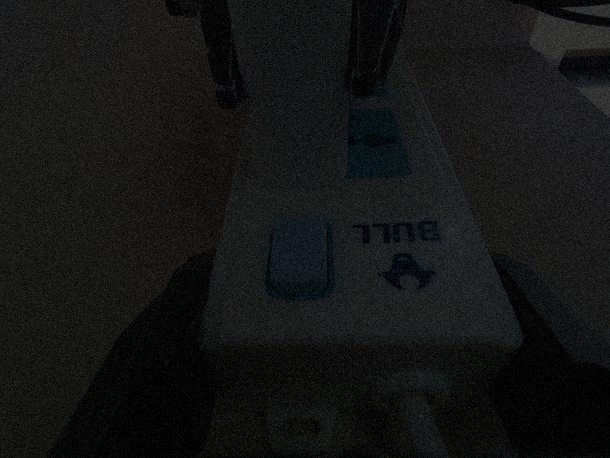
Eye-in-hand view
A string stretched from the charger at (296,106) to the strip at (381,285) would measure 38 mm.
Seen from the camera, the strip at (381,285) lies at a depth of 71 mm.
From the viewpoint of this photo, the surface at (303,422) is 83 mm away.
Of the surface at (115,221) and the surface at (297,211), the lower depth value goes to the surface at (297,211).
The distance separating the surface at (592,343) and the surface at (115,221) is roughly 126 mm.
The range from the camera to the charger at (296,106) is 73 mm.
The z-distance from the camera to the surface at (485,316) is 65 mm.
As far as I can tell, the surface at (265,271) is 75 mm from the camera.
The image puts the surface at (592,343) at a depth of 60 mm.
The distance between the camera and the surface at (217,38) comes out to 72 mm.
